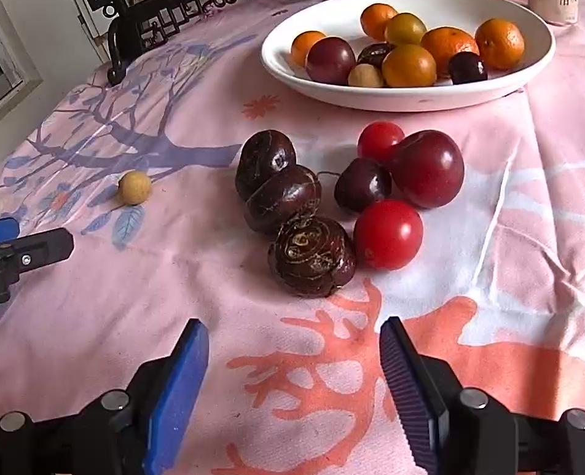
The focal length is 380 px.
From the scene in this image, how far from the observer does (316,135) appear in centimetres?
25.3

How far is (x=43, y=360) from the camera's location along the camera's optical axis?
18.5 cm

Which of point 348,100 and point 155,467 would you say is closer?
point 155,467

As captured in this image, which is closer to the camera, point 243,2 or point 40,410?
point 40,410

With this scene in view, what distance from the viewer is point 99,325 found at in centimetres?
19.3

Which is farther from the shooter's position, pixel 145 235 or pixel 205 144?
pixel 205 144

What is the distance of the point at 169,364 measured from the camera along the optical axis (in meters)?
0.092

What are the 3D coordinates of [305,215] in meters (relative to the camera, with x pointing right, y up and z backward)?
(0.006, 0.010, -0.180)

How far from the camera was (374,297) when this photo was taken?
165mm

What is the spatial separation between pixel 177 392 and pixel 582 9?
578mm

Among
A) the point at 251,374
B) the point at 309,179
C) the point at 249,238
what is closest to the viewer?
the point at 251,374

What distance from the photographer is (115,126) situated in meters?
0.371

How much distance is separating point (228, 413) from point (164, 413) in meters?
0.075

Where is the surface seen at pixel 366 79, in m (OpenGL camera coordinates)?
(0.051, 0.110, -0.244)

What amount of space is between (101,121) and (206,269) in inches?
12.28

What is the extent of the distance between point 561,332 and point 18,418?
18.2 cm

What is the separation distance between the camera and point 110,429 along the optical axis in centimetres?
6.5

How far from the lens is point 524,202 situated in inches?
6.72

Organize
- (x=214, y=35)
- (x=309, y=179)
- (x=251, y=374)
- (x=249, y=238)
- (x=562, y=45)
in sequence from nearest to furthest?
(x=251, y=374) < (x=309, y=179) < (x=249, y=238) < (x=562, y=45) < (x=214, y=35)

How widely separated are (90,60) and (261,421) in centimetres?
159.5

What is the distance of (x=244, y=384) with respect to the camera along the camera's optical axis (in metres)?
0.153

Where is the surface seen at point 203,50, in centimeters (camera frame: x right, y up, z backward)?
(-11.6, 24.2, -43.9)

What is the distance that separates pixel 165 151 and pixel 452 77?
0.745ft
